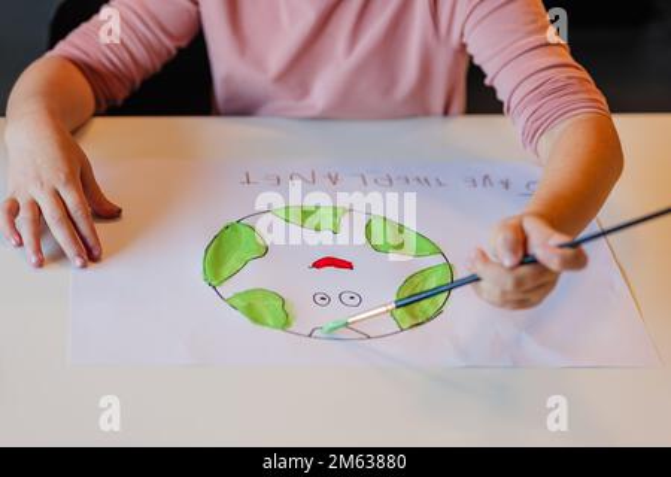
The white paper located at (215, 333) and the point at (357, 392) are 11.0 cm apart.
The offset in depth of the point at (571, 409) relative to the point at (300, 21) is -30.6 cm.
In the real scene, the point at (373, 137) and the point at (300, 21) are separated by 13.3 cm, point to point.
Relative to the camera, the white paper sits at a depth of 101.0 cm.
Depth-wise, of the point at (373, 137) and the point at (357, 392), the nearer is the point at (357, 392).
